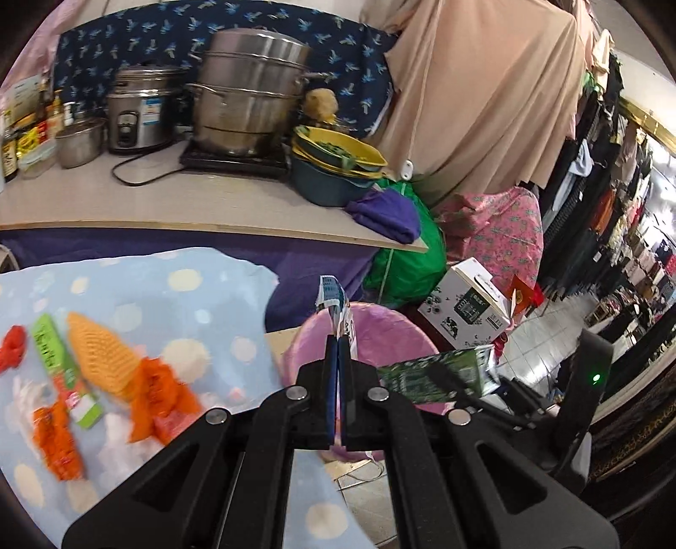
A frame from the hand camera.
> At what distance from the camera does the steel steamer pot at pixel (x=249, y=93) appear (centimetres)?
44 cm.
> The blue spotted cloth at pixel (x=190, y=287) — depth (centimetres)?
35 cm.
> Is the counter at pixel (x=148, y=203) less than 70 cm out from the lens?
Yes.
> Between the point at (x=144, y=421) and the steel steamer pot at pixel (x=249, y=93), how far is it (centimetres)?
60 cm.
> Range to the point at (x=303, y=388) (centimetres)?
8 cm.
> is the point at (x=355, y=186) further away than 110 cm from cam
No.
